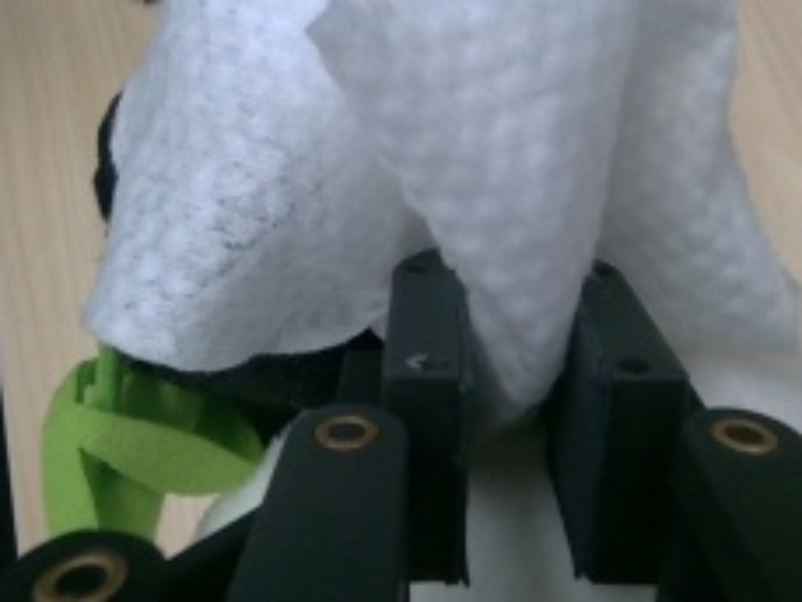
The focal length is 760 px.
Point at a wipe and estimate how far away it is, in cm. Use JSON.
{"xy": [411, 89], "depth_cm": 8.1}
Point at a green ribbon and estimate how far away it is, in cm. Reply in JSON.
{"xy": [148, 439], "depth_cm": 11.0}
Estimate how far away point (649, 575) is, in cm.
7.8
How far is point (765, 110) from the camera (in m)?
0.24
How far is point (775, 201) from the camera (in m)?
0.23
